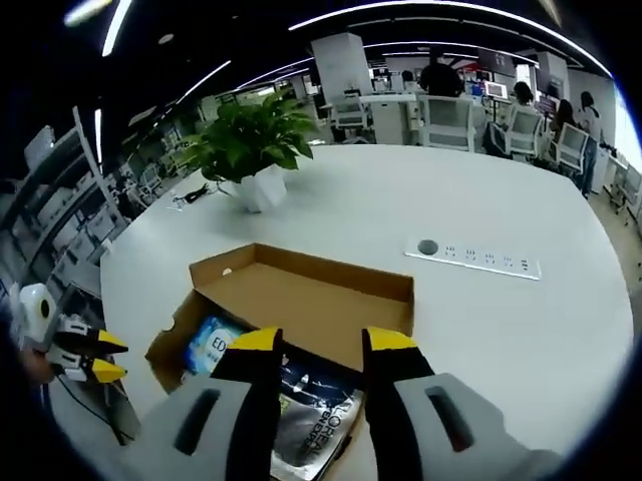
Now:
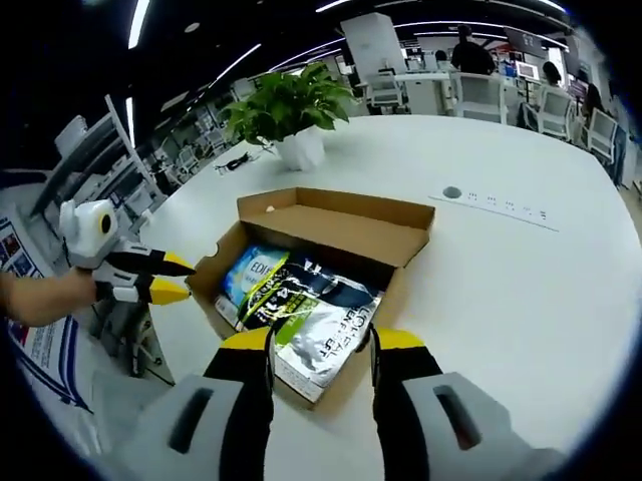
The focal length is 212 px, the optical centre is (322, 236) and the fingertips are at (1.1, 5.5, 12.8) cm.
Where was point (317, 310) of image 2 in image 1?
[289, 409]
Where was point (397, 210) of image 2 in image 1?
[371, 281]
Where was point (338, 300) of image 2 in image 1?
[311, 399]
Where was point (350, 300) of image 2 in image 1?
[323, 399]
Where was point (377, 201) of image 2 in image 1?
[346, 268]
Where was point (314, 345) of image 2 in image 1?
[292, 444]
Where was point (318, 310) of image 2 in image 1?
[291, 409]
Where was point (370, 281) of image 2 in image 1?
[341, 377]
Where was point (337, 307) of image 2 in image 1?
[311, 407]
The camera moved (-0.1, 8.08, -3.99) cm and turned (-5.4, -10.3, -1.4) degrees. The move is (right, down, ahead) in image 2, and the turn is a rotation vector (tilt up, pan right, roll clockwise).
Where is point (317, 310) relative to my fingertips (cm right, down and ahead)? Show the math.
In image 1: (289, 409)
Lens distortion: too large to triangulate
Depth by eye ≈ 21.9 cm
Right of the camera ≈ -0.6 cm
Down from the camera ≈ 7.9 cm
From the fingertips = (right, down, depth) - fingertips = (-0.6, 7.9, 21.9) - (1.1, 5.5, 12.8) = (-1.7, 2.4, 9.1) cm
Is that point where the fingertips would close? no
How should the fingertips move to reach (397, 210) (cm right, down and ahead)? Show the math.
In image 1: (371, 281)
Lens distortion: small
Without the rotation = (371, 281) rotated by (5.4, 10.3, 1.4) degrees = (411, 264)
Disparity in y = 264 - 210 = 54 px
Pixels from centre = 264 - 236 = 28 px
Depth = (focal length · move down - pixels from centre · move ahead) / disparity = (212 · 8.08 - 28 · (-3.99)) / 54 = (1712.96 - (-111.72)) / 54 = 1824.68 / 54 = 33.8 cm
Right of the camera ≈ 12.7 cm
Down from the camera ≈ -4.4 cm
From the fingertips = (right, down, depth) - fingertips = (12.7, -4.4, 33.8) - (1.1, 5.5, 12.8) = (11.6, -9.9, 21.0) cm
Is that point where the fingertips would close? no
